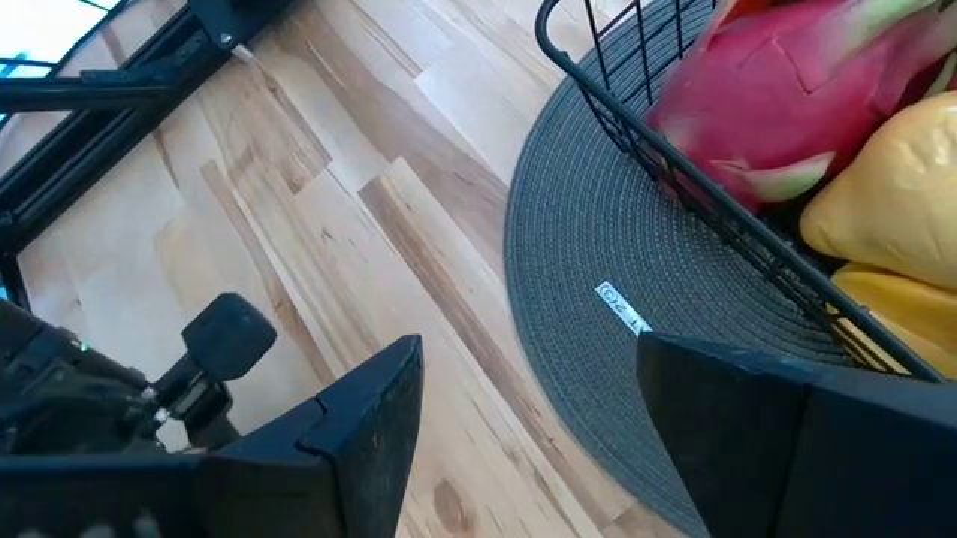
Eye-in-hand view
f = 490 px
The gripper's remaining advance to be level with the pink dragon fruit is 11 cm.
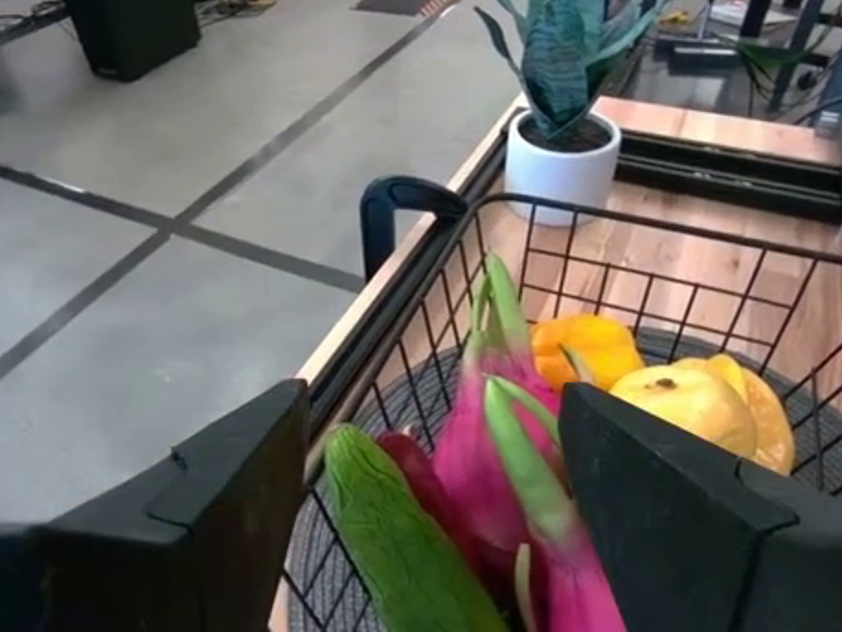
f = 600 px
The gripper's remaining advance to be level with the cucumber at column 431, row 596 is 8 cm.
